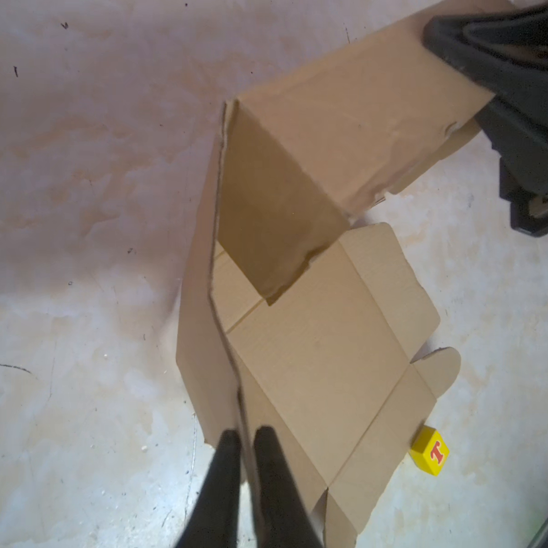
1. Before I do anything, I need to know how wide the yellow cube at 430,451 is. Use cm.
3.4 centimetres
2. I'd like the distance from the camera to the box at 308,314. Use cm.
27.0 centimetres
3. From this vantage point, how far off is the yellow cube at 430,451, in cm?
29.0 centimetres
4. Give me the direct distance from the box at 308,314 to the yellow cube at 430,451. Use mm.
172 millimetres
